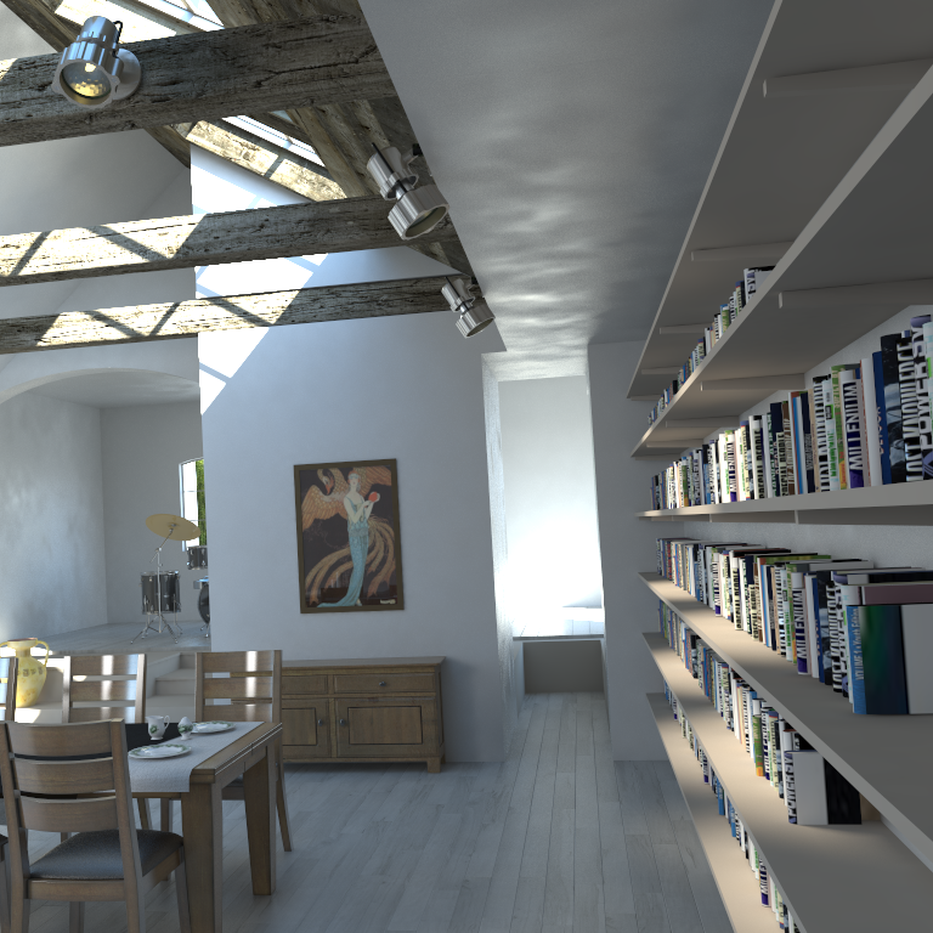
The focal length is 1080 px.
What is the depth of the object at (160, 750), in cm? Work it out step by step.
Opposite edges: (128, 755), (189, 747)
Real span ~ 24.8 cm
Apparent span = sqrt((189 - 128)**2 + (755 - 747)**2) = 62 px
Depth = focal length * real span / apparent span = 1080 * 24.8 / 62 = 432.0 cm
